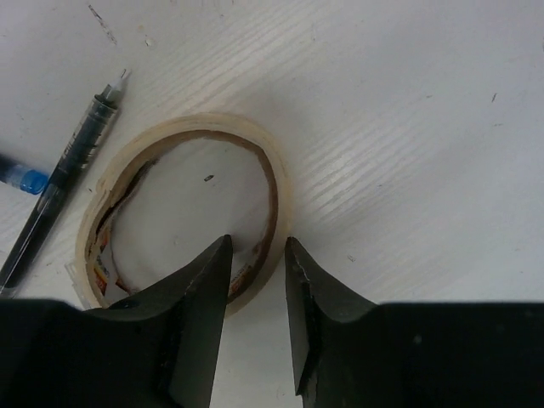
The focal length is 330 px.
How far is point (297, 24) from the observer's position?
124mm

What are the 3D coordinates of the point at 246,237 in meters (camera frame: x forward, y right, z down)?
(0.150, -0.011, 0.013)

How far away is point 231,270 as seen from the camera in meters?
0.155

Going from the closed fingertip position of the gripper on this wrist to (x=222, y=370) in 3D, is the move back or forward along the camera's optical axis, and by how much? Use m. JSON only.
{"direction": "forward", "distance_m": 0.023}

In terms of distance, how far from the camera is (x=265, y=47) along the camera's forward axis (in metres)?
0.126

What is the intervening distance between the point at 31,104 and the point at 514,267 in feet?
0.739

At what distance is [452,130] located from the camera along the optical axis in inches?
5.42

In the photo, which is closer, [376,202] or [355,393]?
[355,393]

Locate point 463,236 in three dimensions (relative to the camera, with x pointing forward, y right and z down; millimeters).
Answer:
(153, 89, 13)

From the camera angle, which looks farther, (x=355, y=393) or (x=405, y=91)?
(x=405, y=91)

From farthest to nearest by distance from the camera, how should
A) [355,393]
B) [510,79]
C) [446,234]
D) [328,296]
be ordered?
[446,234] > [510,79] > [328,296] > [355,393]

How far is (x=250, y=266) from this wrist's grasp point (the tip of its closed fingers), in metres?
0.011

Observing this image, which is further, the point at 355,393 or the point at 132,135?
the point at 132,135

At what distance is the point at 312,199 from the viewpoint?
145 mm

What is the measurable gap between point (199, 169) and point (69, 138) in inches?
2.12

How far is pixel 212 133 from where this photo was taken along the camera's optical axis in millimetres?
135

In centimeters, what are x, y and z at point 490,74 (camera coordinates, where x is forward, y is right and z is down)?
(13.1, 8.7, -5.4)

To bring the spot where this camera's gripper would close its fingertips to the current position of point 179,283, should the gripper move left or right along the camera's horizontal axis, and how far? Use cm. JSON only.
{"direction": "left", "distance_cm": 1.9}

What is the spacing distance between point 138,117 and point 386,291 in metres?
0.136

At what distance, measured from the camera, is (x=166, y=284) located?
0.092 meters

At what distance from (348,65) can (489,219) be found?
0.312ft

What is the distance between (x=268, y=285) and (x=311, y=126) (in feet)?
0.248

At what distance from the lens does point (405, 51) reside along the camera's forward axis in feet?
0.419

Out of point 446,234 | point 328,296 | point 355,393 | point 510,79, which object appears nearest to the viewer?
point 355,393

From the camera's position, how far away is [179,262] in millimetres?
153

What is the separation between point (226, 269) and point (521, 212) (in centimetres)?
13.5

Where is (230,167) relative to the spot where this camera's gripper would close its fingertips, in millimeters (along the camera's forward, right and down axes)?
(-10, -11, -34)
